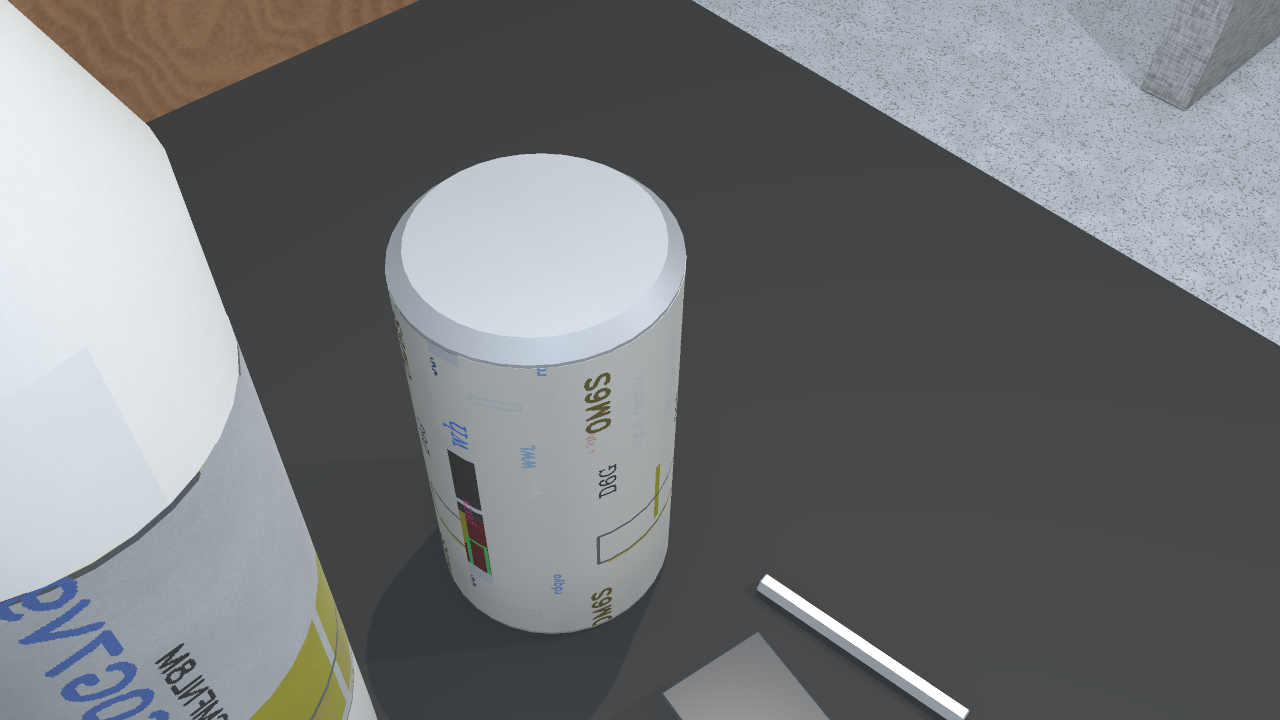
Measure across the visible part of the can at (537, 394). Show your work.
Physical size ≈ 6.3 cm
Edge pixels: (416, 420), (679, 364)
Apparent size = √((679 − 416)² + (420 − 364)²) = 269 px
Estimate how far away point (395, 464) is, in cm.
36.0
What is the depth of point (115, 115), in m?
0.158
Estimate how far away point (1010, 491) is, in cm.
35.7
